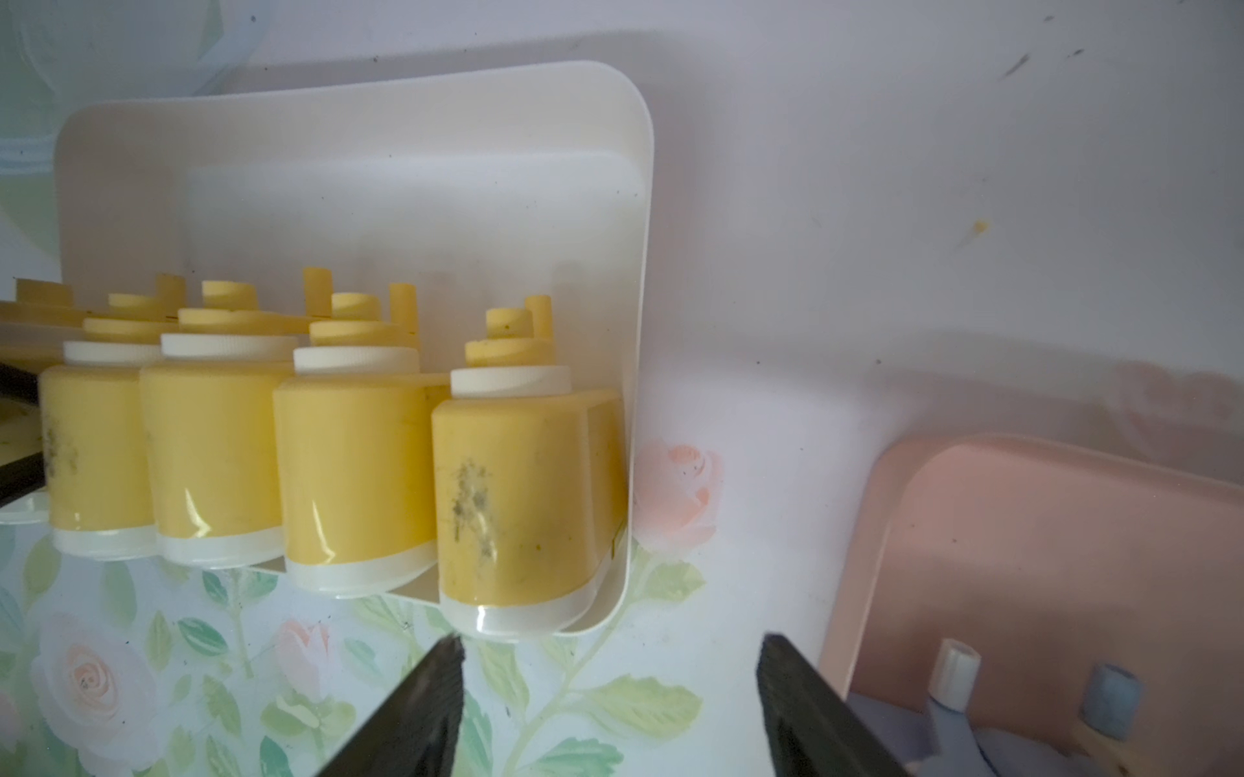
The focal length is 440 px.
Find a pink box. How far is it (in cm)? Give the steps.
Location: (1043, 538)
Opposite edges: (1027, 736), (1095, 451)
Size in the image = √((1095 − 1027)² + (736 − 451)²) = 293 px
Actual size ≈ 10.4 cm
Depth = focal length × actual size ÷ size in the image = 440 × 10.4 ÷ 293 = 15.6 cm
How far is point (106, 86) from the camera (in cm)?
23.5
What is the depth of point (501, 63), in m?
0.188
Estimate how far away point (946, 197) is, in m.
0.158
